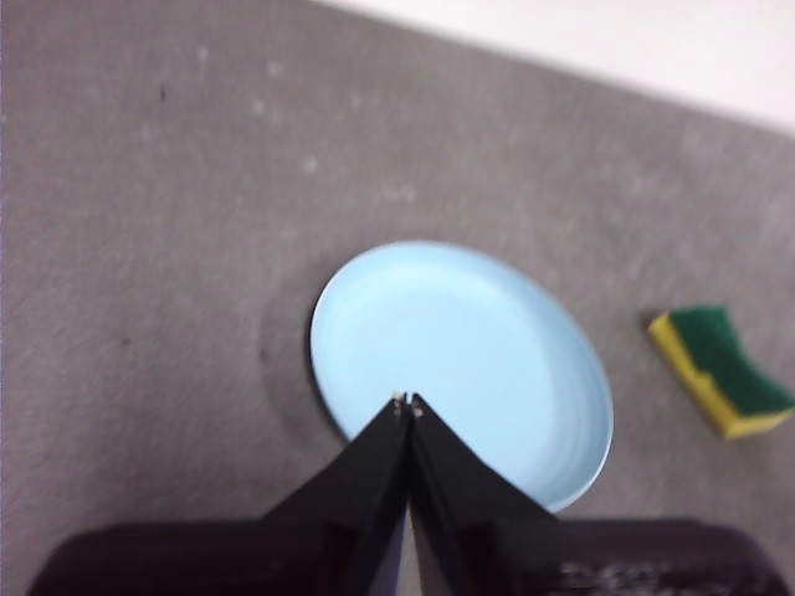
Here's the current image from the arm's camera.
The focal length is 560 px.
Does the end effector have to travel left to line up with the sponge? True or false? False.
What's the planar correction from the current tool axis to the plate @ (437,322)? 2.2 cm right, 8.3 cm down.
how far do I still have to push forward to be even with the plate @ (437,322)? Approximately 25.1 cm.
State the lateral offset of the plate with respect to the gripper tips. 2.2 cm right.
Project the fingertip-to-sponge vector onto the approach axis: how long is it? Approximately 25.5 cm.
